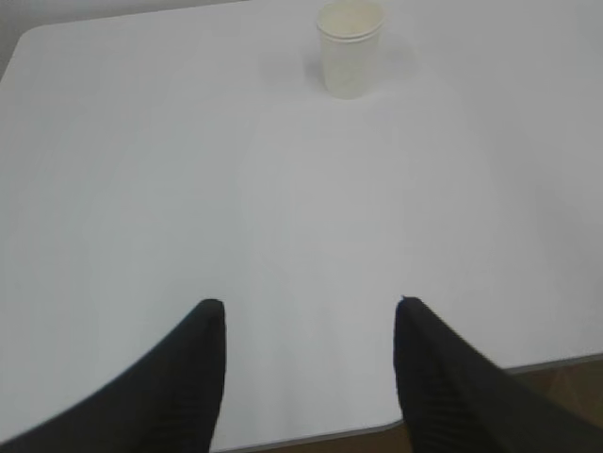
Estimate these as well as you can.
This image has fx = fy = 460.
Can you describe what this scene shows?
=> A plain, pale tabletop is mostly empty, with a single cream-coloured, cup-like object near its far edge. Two dark gripper fingers reach into view from the bottom of the photo.
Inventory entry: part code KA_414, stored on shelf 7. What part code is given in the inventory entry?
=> KA_414
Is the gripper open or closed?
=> It is open.
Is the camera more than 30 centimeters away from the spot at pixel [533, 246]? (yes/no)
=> Yes.
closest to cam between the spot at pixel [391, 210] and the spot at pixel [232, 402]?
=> spot at pixel [232, 402]
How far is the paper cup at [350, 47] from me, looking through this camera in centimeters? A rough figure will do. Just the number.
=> 46
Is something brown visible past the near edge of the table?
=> Yes, at the bottom right.
